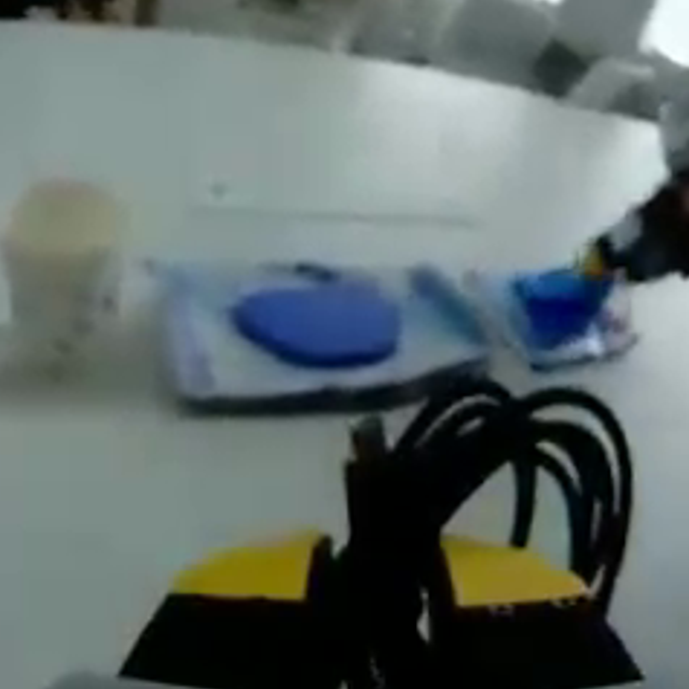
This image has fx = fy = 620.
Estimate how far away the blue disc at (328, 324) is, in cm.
38.7
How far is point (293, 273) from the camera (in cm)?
41.7
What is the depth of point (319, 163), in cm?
60.3
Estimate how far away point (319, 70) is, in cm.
92.3
